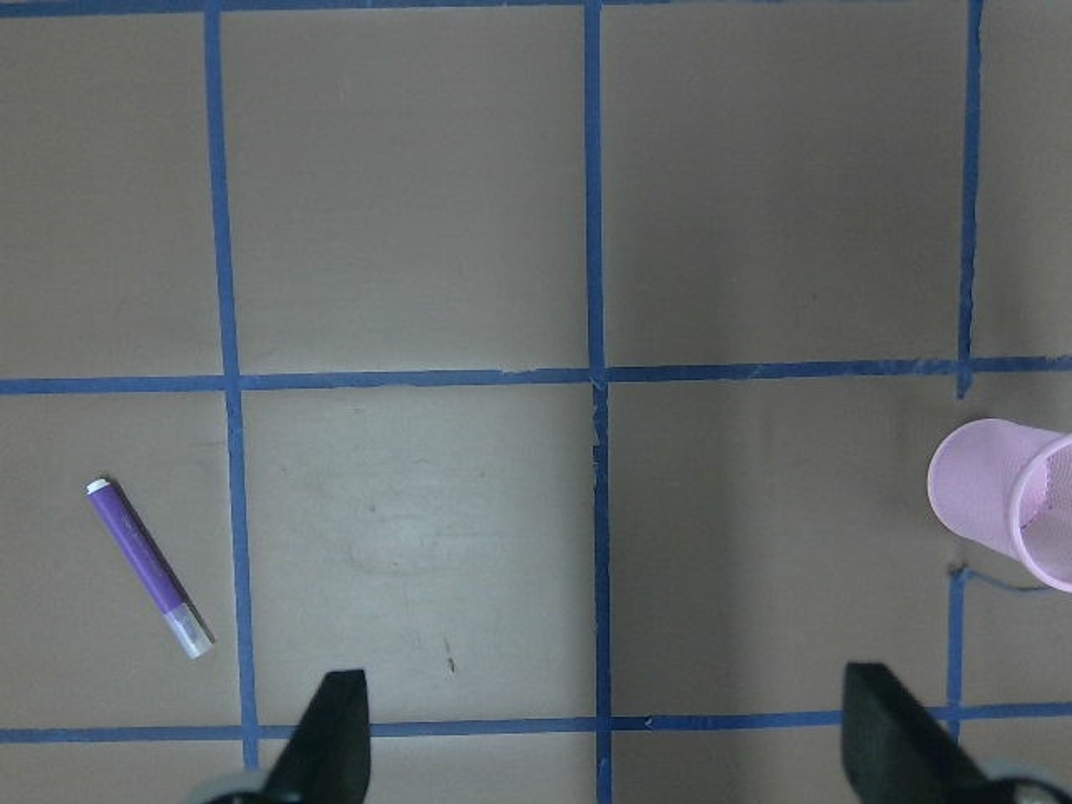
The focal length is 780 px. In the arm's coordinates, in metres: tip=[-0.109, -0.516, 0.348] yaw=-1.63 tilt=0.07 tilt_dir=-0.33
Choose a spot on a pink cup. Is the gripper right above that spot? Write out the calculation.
Pink cup: at (999, 478)
Going straight down, the gripper lands at: (554, 468)
Offset right in the picture ≈ 0.250 m
Offset up in the picture ≈ -0.001 m
Picture right, in the arm's axes = (cos(yaw), sin(yaw)) = (cos(-1.63), sin(-1.63)) = (-0.059, -0.998)
Picture up, in the arm's axes = (-sin(yaw), cos(yaw)) = (0.998, -0.059)
Move = offset right × picture right + offset up × picture up = 0.250 × (-0.059, -0.998) + (-0.001) × (0.998, -0.059) = (-0.016, -0.249) m
Goal = tip + move = (-0.109, -0.516) + (-0.016, -0.249) = (-0.125, -0.765) m
Length of the move = √((-0.016)² + (-0.249)²) = 0.250 m
Lined up (within 0.02 m)? 0.250 ≥ 0.02, so no
